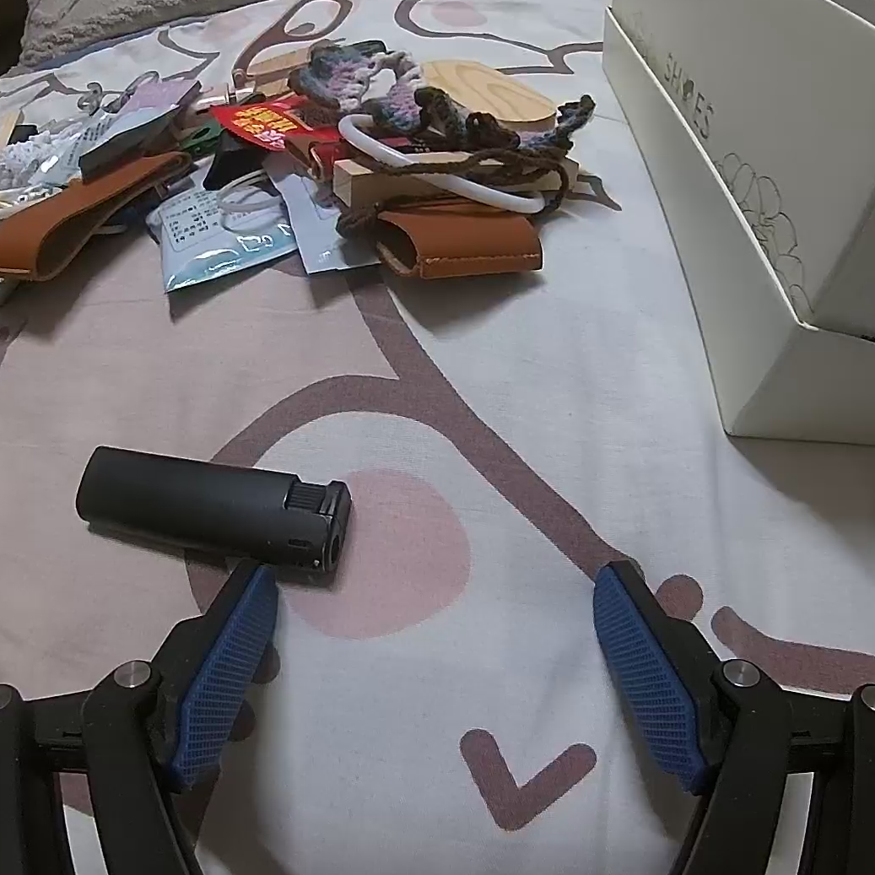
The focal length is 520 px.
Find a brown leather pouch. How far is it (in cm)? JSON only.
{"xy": [457, 244], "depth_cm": 14.5}
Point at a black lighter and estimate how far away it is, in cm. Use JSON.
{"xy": [213, 502], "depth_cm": 11.7}
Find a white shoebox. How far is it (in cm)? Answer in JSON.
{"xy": [855, 248], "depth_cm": 7.6}
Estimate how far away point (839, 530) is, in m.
0.112
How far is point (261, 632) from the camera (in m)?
0.100
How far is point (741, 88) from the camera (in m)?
0.109
